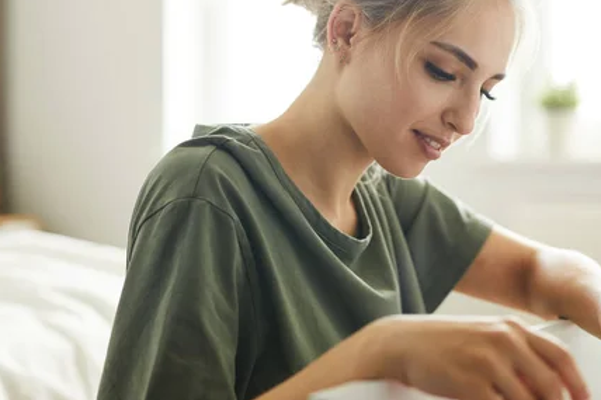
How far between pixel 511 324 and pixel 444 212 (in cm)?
78

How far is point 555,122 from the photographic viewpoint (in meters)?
2.79

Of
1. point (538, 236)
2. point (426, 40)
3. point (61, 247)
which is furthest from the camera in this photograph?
point (538, 236)

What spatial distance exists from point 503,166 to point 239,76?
3.54 ft

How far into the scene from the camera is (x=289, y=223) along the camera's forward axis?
3.44 ft

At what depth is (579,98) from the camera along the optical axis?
277 centimetres

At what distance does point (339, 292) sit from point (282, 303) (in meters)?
0.11

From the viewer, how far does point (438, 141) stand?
1.09 meters

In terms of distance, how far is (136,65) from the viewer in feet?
11.4

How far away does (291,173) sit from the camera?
112 centimetres

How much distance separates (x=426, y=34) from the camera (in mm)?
1040

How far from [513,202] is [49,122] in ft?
5.92

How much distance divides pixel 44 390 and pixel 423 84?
29.3 inches

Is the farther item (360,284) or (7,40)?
(7,40)

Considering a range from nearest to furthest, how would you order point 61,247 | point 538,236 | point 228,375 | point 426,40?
point 228,375 → point 426,40 → point 61,247 → point 538,236

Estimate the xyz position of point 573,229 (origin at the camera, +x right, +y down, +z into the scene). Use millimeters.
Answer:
(713, 77, 2655)

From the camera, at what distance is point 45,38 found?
3.77 metres

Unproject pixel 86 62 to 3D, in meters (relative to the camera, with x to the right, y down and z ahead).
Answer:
(-0.75, -0.48, 3.64)

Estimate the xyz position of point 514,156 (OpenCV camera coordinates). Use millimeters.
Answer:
(605, -123, 2881)

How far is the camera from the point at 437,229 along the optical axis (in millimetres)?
1362

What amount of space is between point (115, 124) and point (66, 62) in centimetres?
34

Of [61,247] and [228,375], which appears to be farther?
[61,247]

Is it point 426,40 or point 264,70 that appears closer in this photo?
point 426,40
